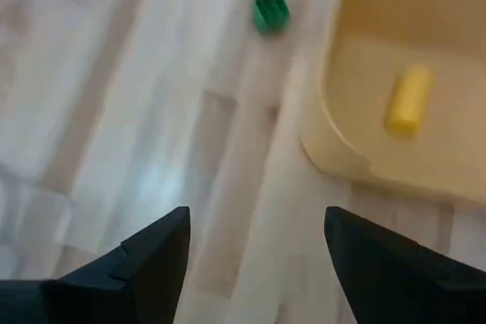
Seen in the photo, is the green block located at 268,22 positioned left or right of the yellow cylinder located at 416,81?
Left.
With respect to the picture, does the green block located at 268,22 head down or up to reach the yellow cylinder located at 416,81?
Down.
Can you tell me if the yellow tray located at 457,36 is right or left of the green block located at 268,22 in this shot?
Right.
